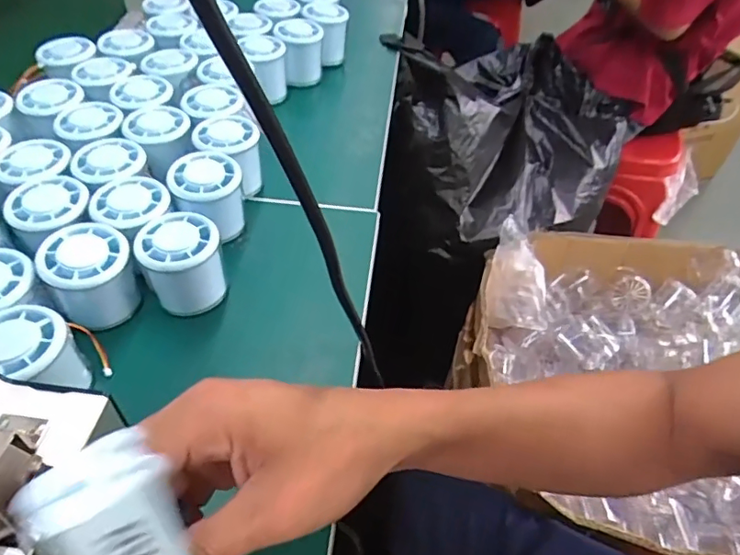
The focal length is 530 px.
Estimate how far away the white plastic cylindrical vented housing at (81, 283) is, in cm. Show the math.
Endpoints: (89, 222), (90, 329)
Physical size ≈ 7.6 cm
Apparent size = √((90 - 89)² + (329 - 222)²) = 107 px
Depth = focal length × physical size / apparent size = 530 × 7.6 / 107 = 37.6 cm
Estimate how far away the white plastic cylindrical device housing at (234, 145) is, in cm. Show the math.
Endpoints: (196, 125), (261, 189)
Physical size ≈ 8.3 cm
Apparent size = √((261 - 196)² + (189 - 125)²) = 91 px
Depth = focal length × physical size / apparent size = 530 × 8.3 / 91 = 48.3 cm
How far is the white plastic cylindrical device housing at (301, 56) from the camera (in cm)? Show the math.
Endpoints: (298, 17), (298, 87)
Physical size ≈ 8.2 cm
Apparent size = 87 - 17 = 70 px
Depth = focal length × physical size / apparent size = 530 × 8.2 / 70 = 62.1 cm
